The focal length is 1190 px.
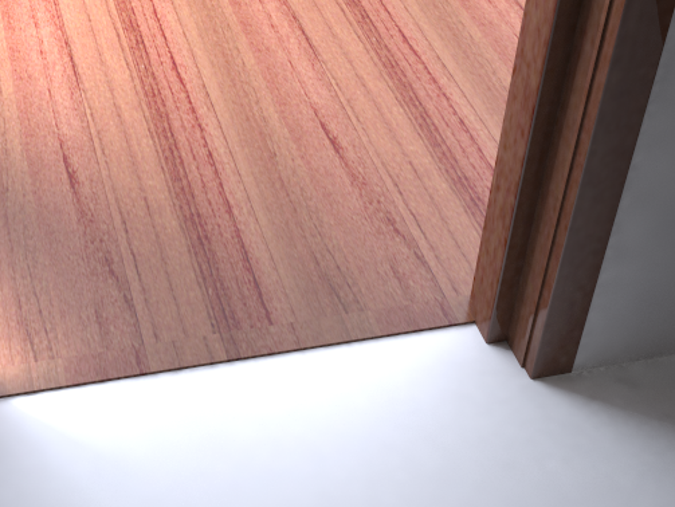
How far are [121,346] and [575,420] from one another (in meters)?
0.60

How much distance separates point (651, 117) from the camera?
1.36 meters

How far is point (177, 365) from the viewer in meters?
1.57

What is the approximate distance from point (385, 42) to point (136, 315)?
853 millimetres

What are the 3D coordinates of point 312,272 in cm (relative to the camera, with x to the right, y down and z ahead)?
(-4, 3, 173)

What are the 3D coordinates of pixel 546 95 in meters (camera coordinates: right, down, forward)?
(0.24, -0.18, 1.40)

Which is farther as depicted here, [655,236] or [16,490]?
[655,236]

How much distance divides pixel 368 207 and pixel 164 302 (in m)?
0.38

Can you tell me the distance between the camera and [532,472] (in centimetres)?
147

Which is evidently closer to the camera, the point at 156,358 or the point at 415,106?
the point at 156,358

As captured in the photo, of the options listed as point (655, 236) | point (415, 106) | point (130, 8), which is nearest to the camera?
point (655, 236)

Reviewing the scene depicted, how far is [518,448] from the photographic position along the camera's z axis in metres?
1.50

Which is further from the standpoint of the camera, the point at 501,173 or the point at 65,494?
the point at 501,173

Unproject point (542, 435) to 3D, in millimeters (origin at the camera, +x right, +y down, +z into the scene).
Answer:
(259, 230, 1518)

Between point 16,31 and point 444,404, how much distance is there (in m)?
1.16

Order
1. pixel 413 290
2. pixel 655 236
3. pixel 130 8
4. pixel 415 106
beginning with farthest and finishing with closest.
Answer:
1. pixel 130 8
2. pixel 415 106
3. pixel 413 290
4. pixel 655 236

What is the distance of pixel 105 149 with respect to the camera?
1.94 m

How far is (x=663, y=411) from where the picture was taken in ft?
5.13

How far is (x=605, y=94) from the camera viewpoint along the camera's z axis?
1.32 m

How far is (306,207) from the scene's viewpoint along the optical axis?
1848mm

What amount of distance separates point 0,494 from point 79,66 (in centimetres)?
97

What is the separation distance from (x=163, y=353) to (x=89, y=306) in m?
0.14

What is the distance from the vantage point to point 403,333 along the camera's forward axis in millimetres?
1645
